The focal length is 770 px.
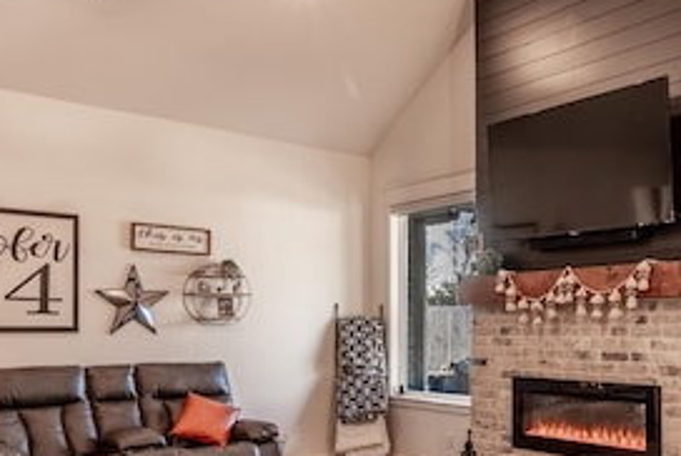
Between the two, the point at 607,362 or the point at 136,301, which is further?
the point at 136,301

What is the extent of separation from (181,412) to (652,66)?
3837mm

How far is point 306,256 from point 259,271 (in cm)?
47

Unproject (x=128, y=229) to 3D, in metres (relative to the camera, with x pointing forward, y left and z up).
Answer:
(6.08, 1.54, -0.04)

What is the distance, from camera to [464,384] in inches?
244

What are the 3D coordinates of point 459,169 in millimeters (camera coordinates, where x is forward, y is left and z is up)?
(6202, -962, 450)

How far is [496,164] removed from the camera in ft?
17.0

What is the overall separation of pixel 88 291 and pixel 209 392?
3.67 ft

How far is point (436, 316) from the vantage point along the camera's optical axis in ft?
21.8

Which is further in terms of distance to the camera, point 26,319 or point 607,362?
point 26,319

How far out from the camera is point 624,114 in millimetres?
4345

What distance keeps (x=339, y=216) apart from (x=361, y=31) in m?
1.72

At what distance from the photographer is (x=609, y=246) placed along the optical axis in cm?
452

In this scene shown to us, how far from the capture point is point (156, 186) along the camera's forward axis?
6267 millimetres

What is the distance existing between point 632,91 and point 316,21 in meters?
2.46

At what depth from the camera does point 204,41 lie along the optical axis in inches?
229

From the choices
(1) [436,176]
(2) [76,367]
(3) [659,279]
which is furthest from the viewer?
(1) [436,176]

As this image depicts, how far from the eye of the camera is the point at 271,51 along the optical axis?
6026 millimetres

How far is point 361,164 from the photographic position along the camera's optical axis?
728cm

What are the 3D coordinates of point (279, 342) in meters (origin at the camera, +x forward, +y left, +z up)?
(6.61, 0.50, -0.98)

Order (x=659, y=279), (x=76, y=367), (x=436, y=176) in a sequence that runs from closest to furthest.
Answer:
1. (x=659, y=279)
2. (x=76, y=367)
3. (x=436, y=176)

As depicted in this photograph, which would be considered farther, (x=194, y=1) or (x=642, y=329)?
(x=194, y=1)

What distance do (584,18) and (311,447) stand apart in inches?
160
